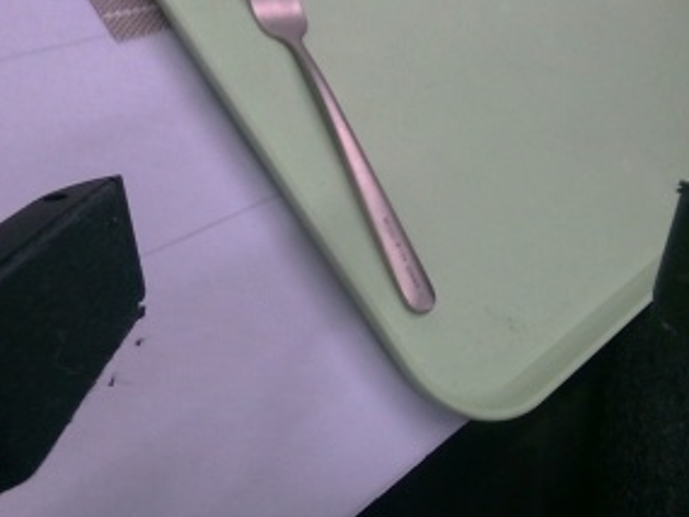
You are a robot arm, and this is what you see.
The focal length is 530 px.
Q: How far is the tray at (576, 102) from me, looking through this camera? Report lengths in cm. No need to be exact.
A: 26cm.
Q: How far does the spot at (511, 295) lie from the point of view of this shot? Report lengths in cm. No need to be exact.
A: 20cm.
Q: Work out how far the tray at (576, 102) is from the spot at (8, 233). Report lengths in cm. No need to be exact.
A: 26cm.
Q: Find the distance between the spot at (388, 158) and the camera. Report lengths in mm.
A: 215mm.
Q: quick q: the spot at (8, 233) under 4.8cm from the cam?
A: No.
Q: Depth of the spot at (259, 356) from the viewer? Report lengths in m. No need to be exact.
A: 0.17m.
